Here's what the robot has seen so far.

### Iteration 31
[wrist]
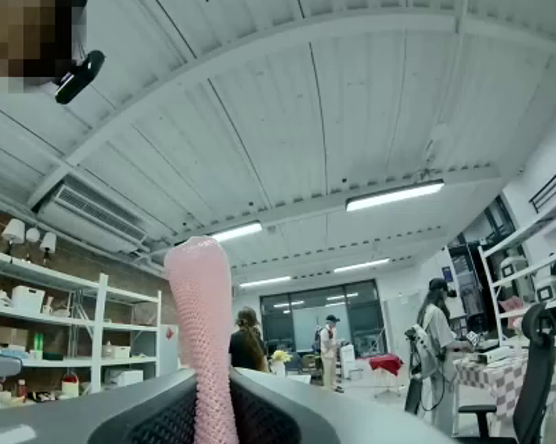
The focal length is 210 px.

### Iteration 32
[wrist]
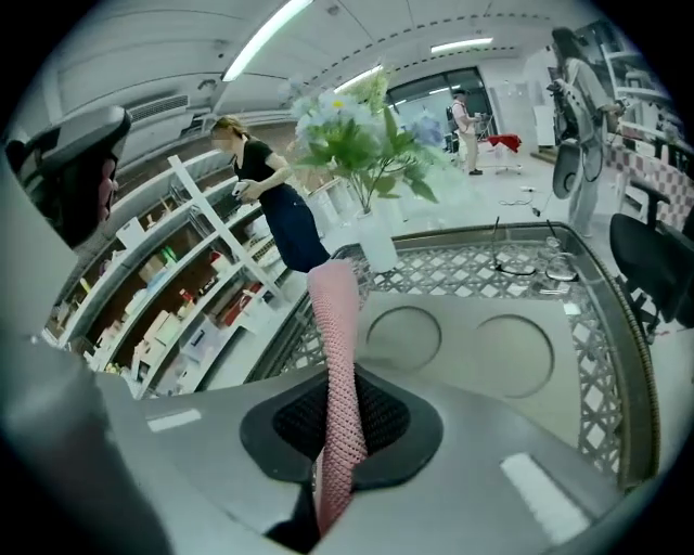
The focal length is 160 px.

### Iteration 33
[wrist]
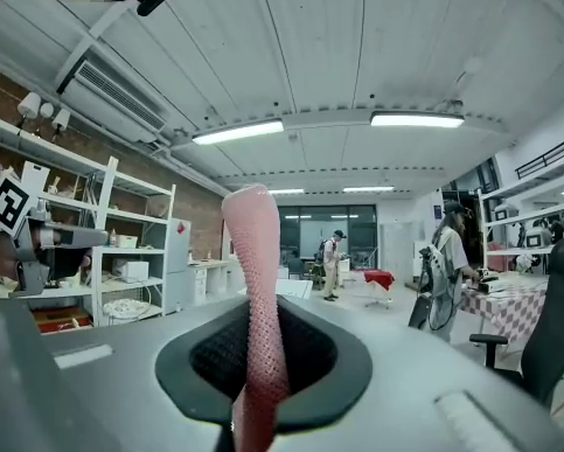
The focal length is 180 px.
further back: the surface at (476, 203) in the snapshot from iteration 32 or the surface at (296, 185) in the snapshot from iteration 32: The surface at (296, 185) in the snapshot from iteration 32
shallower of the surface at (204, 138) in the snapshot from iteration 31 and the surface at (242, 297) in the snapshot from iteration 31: The surface at (204, 138) in the snapshot from iteration 31
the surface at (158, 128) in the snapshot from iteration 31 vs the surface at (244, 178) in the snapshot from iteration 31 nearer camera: The surface at (158, 128) in the snapshot from iteration 31
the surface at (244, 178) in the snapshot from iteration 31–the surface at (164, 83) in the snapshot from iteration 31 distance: 1.28 m
